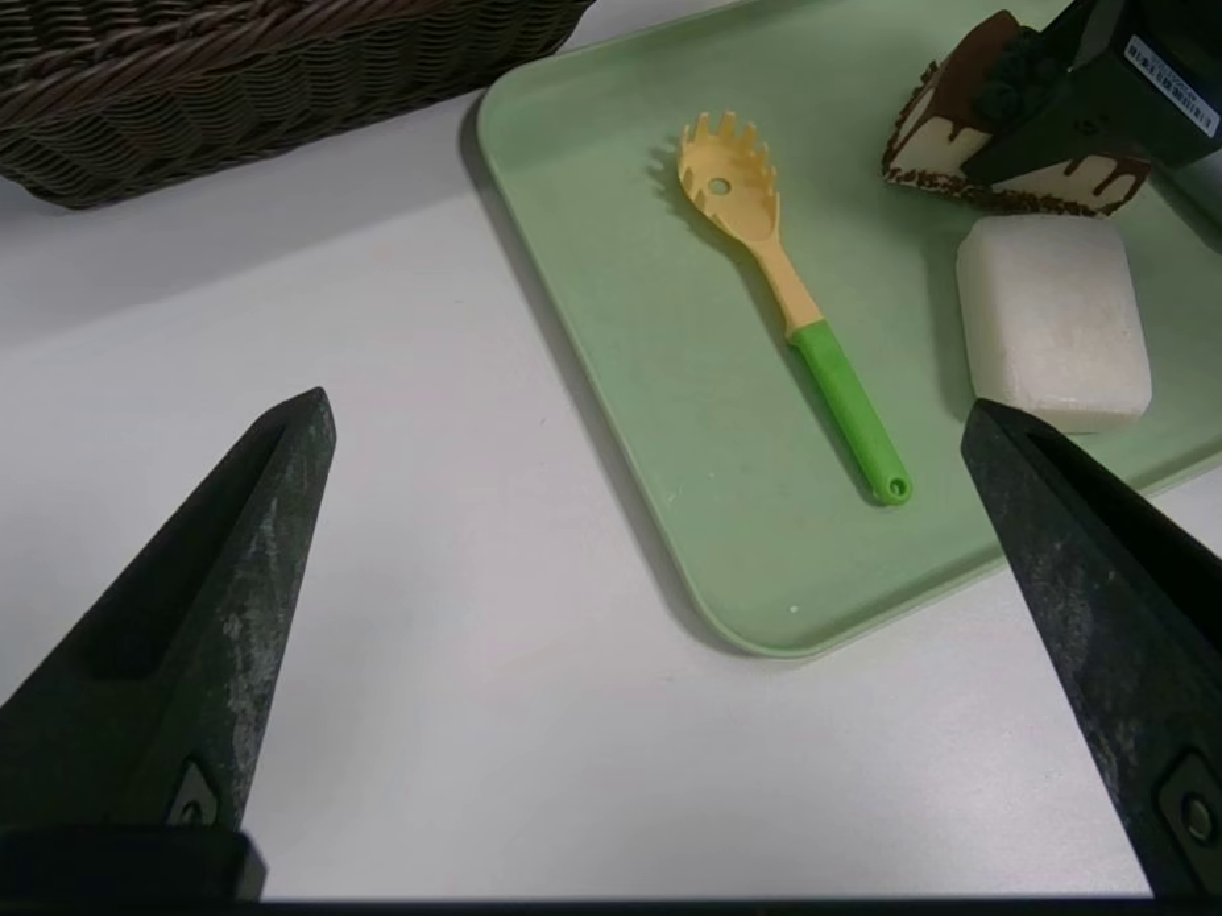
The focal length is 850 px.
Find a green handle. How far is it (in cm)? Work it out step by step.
Location: (819, 347)
Endpoints: (805, 326), (903, 502)
Size in pixels = sqrt((903 - 805)**2 + (502 - 326)**2) = 201 px
Physical size ~ 7.6 cm
Distance = focal length * physical size / size in pixels = 850 * 7.6 / 201 = 32.1 cm
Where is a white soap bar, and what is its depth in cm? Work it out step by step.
Location: (1059, 360)
Endpoints: (966, 334), (1136, 311)
Size in pixels = sqrt((1136 - 966)**2 + (334 - 311)**2) = 172 px
Physical size ~ 6.3 cm
Distance = focal length * physical size / size in pixels = 850 * 6.3 / 172 = 31.1 cm
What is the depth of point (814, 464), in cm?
32.3
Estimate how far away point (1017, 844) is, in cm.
28.7
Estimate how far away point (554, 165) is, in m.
0.36
